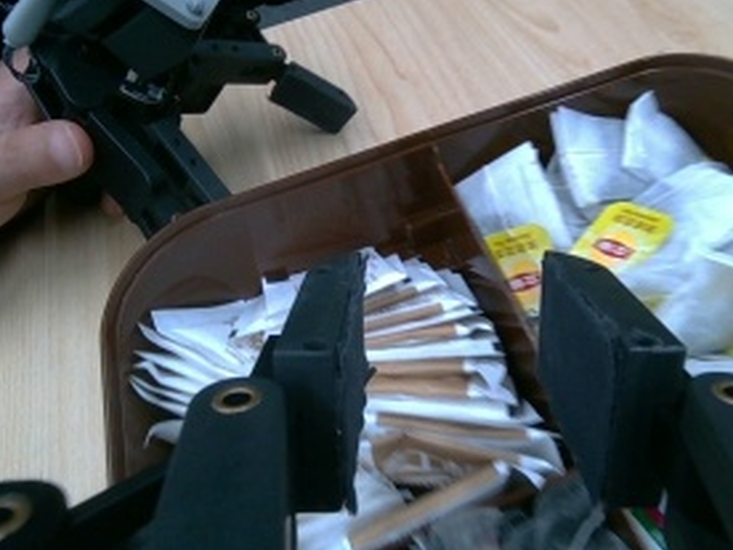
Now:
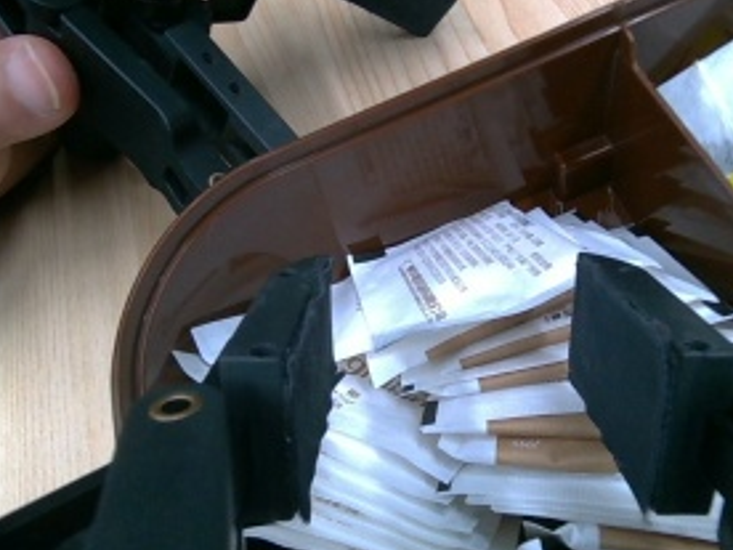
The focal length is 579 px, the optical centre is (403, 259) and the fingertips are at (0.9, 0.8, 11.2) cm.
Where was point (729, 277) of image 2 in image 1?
[494, 298]
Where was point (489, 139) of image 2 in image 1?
[364, 206]
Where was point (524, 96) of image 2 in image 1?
[391, 179]
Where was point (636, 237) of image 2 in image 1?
[451, 274]
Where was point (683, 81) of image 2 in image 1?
[477, 176]
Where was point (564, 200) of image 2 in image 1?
[414, 249]
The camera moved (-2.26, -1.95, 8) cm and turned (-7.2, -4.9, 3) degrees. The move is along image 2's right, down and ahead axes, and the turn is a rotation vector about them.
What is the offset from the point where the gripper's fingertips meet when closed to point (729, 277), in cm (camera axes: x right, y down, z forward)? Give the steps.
Same point in image 1: (494, 298)
Lens distortion: small
With the camera's turn undone = (494, 298) rotated by (7.2, 4.9, -3) degrees = (546, 219)
Parallax in x = 546 − 729 = -183 px
Pixels from centre = 546 − 403 = 143 px
Depth = (focal length × move right − pixels from centre × move ahead) ÷ parallax = (579 × (-2.26) − 143 × 8) ÷ (-183) = (-1308.54 − 1144) ÷ (-183) = -2452.54 ÷ (-183) = 13.4 cm
Right of the camera = (x − centre x) × depth ÷ focal length = (729 − 403) × 13.4 ÷ 579 = 7.5 cm
Down from the camera = (y − centre y) × depth ÷ focal length = (277 − 259) × 13.4 ÷ 579 = 0.4 cm
Offset = (right, down, depth) − fingertips = (7.5, 0.4, 13.4) − (0.9, 0.8, 11.2) = (6.6, -0.4, 2.2) cm
Between the fingers? no
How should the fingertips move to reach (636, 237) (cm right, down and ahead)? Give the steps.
Same point in image 1: (451, 274)
Lens distortion: small
With the camera's turn undone = (451, 274) rotated by (7.2, 4.9, -3) degrees = (501, 197)
Parallax in x = 501 − 636 = -135 px
Pixels from centre = 501 − 403 = 98 px
Depth = (focal length × move right − pixels from centre × move ahead) ÷ parallax = (579 × (-2.26) − 98 × 8) ÷ (-135) = (-1308.54 − 784) ÷ (-135) = -2092.54 ÷ (-135) = 15.5 cm
Right of the camera = (x − centre x) × depth ÷ focal length = (636 − 403) × 15.5 ÷ 579 = 6.2 cm
Down from the camera = (y − centre y) × depth ÷ focal length = (237 − 259) × 15.5 ÷ 579 = -0.6 cm
Offset = (right, down, depth) − fingertips = (6.2, -0.6, 15.5) − (0.9, 0.8, 11.2) = (5.3, -1.4, 4.3) cm
Between the fingers? no
